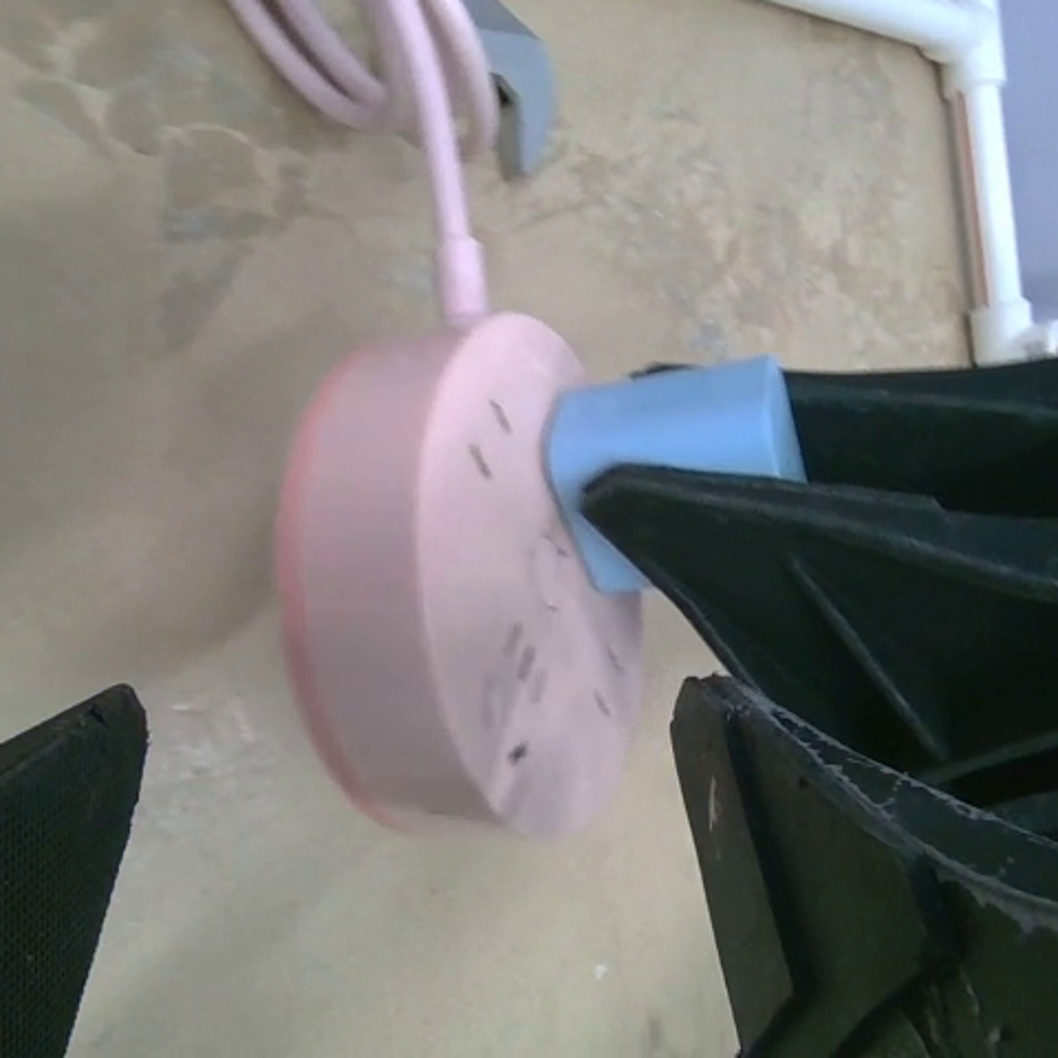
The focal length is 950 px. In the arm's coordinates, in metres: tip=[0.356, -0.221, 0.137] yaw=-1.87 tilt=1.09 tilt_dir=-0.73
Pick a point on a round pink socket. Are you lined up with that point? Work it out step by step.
Round pink socket: at (463, 655)
Spot straight below the gripper: (424, 692)
Error right in the picture: about 0.006 m
Error up in the picture: about 0.006 m
Picture right, in the arm's axes = (cos(yaw), sin(yaw)) = (cos(-1.87), sin(-1.87)) = (-0.295, -0.956)
Picture up, in the arm's axes = (-sin(yaw), cos(yaw)) = (0.956, -0.295)
Move = error right * picture right + error up * picture up = 0.006 * (-0.295, -0.956) + 0.006 * (0.956, -0.295) = (0.004, -0.008) m
Target = tip + move = (0.356, -0.221) + (0.004, -0.008) = (0.360, -0.229) m
Length of the move = sqrt(0.004^2 + (-0.008)^2) = 0.009 m
Lined up (within 0.02 m)? 0.009 < 0.02, so yes
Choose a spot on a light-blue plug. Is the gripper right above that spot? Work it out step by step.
Light-blue plug: at (691, 417)
Spot straight below the gripper: (424, 692)
Error right in the picture: about 0.046 m
Error up in the picture: about 0.048 m
Picture right, in the arm's axes = (cos(yaw), sin(yaw)) = (cos(-1.87), sin(-1.87)) = (-0.295, -0.956)
Picture up, in the arm's axes = (-sin(yaw), cos(yaw)) = (0.956, -0.295)
Move = error right * picture right + error up * picture up = 0.046 * (-0.295, -0.956) + 0.048 * (0.956, -0.295) = (0.032, -0.058) m
Target = tip + move = (0.356, -0.221) + (0.032, -0.058) = (0.388, -0.279) m
Length of the move = sqrt(0.032^2 + (-0.058)^2) = 0.066 m
Lined up (within 0.02 m)? 0.066 >= 0.02, so no
